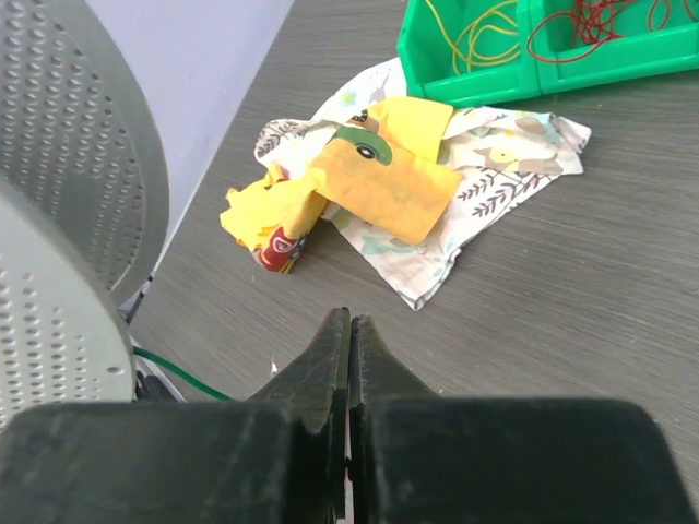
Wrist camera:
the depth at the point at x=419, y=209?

16 in.

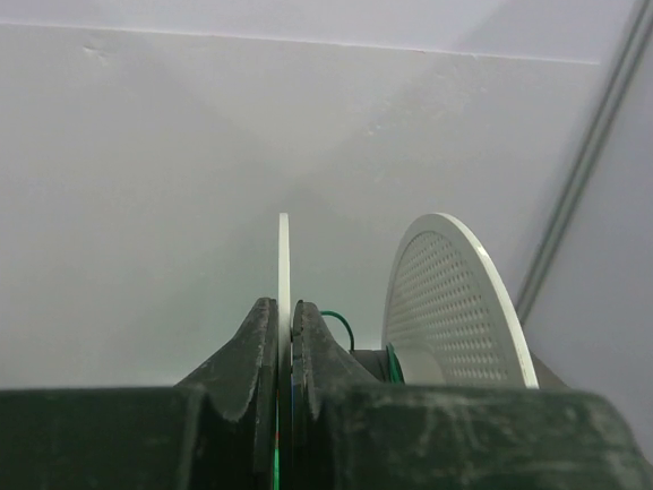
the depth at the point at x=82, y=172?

24 in.

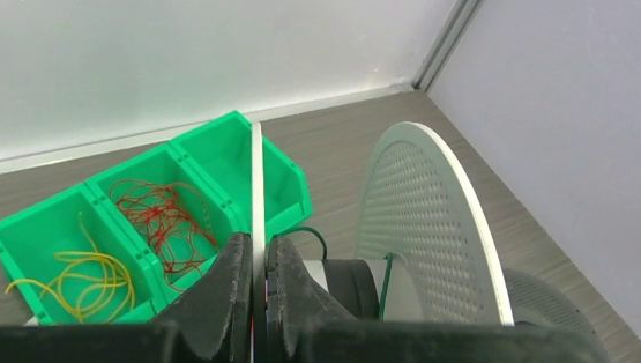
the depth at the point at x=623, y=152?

30 in.

